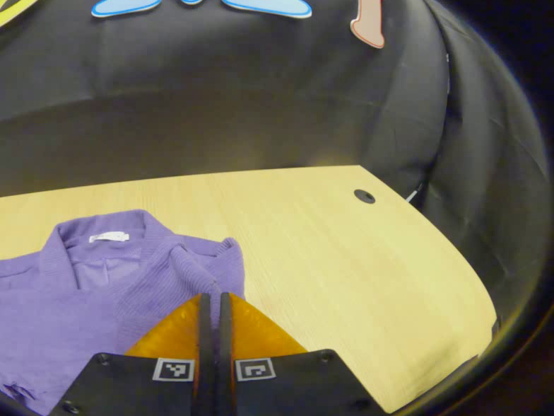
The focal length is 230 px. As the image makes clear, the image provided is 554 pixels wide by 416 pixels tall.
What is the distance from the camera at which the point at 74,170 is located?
0.991 feet

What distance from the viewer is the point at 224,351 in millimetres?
74

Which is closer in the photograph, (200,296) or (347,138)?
(200,296)

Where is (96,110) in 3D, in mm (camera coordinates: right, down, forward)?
(-293, -195, 258)

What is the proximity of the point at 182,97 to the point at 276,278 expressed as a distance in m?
0.359

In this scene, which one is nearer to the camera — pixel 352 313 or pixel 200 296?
pixel 200 296

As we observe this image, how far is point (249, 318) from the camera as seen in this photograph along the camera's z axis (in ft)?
0.350

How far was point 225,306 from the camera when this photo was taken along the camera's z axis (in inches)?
4.45

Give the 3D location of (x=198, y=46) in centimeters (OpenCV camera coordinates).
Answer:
(-10.6, -31.0, 27.2)

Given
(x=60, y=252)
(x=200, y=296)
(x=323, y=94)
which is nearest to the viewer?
(x=200, y=296)

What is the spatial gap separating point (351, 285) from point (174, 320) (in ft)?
0.854

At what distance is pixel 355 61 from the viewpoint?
40.8 centimetres

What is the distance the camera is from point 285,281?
278 mm

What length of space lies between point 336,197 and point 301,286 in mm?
252

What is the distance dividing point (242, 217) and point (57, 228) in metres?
0.286

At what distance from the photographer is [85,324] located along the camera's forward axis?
0.431 ft

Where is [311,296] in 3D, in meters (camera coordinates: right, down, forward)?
(0.050, 0.125, 0.266)

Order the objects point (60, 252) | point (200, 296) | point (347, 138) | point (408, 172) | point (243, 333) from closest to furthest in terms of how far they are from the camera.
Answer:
point (243, 333)
point (200, 296)
point (60, 252)
point (347, 138)
point (408, 172)

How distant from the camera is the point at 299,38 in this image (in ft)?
1.075

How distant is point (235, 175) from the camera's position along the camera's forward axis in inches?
18.17

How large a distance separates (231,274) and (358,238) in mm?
252

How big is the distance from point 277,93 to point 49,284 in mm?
513
